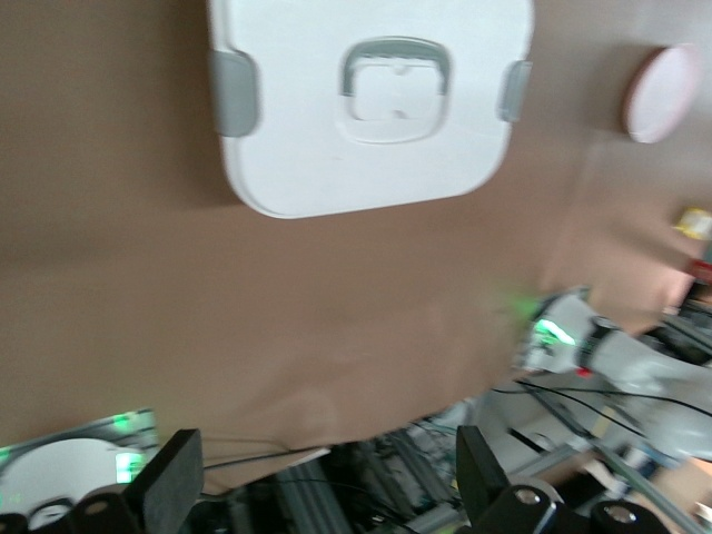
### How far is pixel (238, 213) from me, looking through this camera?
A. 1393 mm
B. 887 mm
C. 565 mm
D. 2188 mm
C.

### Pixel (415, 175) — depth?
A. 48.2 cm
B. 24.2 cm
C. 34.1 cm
A.

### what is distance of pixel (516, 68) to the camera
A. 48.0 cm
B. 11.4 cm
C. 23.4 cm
A.

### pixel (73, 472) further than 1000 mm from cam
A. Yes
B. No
B.

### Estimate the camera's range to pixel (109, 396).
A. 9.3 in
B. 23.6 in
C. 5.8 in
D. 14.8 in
B.

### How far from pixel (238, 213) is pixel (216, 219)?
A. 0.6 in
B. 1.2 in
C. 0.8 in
B.

